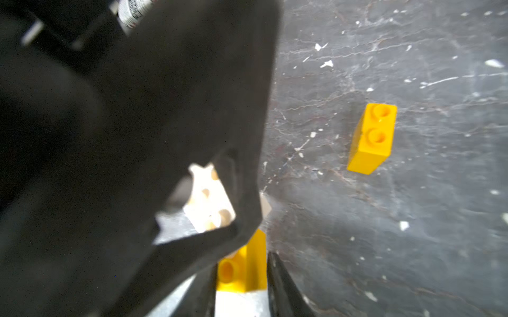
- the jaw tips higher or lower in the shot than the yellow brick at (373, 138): Lower
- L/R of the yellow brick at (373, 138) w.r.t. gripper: Right
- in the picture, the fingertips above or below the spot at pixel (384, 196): Below
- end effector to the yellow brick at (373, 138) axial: 3.6 cm
